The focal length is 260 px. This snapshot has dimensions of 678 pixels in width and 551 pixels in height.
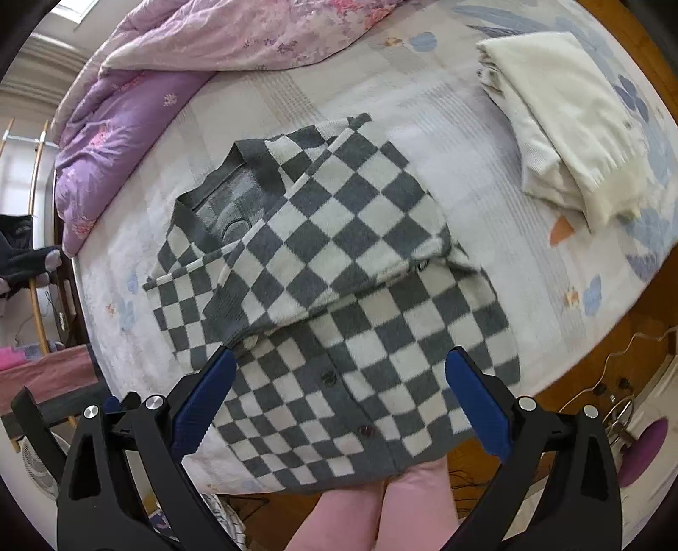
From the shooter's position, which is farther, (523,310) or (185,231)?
(185,231)

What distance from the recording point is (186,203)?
1.501 ft

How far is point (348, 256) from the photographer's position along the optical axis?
0.382m

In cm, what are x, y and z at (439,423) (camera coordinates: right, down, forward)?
(16.8, 24.4, 36.8)

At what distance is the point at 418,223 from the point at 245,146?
30.6cm

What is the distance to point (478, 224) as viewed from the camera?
0.343 m

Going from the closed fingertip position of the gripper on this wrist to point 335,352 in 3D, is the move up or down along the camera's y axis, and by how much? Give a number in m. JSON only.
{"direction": "down", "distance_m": 0.080}

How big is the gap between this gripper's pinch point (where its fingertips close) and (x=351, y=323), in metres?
0.264

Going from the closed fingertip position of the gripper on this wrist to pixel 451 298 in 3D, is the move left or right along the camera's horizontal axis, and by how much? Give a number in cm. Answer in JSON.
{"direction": "right", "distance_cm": 16.1}

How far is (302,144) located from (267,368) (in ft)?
1.257

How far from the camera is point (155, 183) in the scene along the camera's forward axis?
49.5 cm

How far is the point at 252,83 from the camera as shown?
427mm

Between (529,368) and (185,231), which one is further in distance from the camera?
(185,231)

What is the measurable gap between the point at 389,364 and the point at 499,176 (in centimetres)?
33.6

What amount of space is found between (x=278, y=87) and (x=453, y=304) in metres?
0.507

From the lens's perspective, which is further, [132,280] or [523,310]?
[132,280]

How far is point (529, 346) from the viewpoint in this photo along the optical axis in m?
0.333

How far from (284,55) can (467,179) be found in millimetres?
425

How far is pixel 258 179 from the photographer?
1.360ft

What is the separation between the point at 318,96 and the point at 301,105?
0.036 metres

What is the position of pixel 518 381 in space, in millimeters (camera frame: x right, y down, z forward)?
(296, 173, 337)

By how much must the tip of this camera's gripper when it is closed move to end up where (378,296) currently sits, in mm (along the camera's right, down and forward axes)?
(57, -8, 253)

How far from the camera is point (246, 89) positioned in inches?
16.93

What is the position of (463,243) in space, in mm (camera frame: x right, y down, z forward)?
(179, -48, 348)

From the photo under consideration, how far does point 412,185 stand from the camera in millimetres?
353
